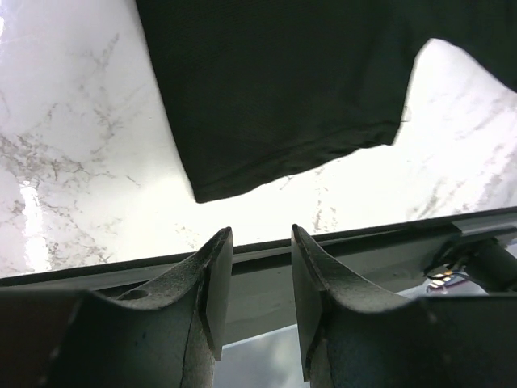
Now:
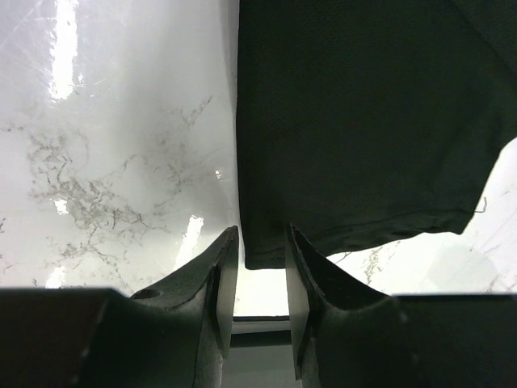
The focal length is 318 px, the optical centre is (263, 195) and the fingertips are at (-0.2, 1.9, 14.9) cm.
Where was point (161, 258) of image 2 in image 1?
[112, 203]
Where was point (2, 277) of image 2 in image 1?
out of view
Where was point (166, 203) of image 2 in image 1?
[102, 148]
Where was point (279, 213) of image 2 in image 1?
[215, 145]
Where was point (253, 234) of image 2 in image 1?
[195, 169]
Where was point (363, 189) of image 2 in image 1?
[292, 112]
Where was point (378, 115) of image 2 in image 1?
[289, 36]
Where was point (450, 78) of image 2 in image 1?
out of view
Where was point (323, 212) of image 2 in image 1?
[258, 139]
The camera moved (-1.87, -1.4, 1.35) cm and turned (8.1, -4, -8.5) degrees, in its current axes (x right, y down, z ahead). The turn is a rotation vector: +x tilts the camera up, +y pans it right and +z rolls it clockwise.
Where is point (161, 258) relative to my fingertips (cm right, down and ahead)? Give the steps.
Match in image 1: (112, 203)
Lens distortion: small
With the camera's turn undone = (112, 203) rotated by (-8.1, 4, 8.5) degrees = (134, 227)
Shift in y = 227 - 258 = -31 px
Pixels from centre = 227 - 195 = 32 px
Depth = (focal length * move down - pixels from centre * move ahead) / shift = (318 * (-1.4) - 32 * 1.35) / (-31) = (-445.2 - 43.2) / (-31) = -488.4 / (-31) = 15.8 cm
Right of the camera = (x - centre x) * depth / focal length = (161 - 263) * 15.8 / 318 = -5.1 cm
Down from the camera = (y - centre y) * depth / focal length = (258 - 195) * 15.8 / 318 = 3.1 cm
Offset = (right, down, depth) - fingertips = (-5.1, 3.1, 15.8) - (-0.2, 1.9, 14.9) = (-4.9, 1.2, 0.9) cm
Between the fingers? maybe
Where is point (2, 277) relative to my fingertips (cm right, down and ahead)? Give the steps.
Match in image 1: out of view, so can't triangulate
Depth by eye: about 13.7 cm
Right of the camera: about -11.4 cm
Down from the camera: about 3.6 cm
Offset = (right, down, depth) - fingertips = (-11.4, 3.6, 13.7) - (-0.2, 1.9, 14.9) = (-11.2, 1.7, -1.2) cm
Between the fingers? no
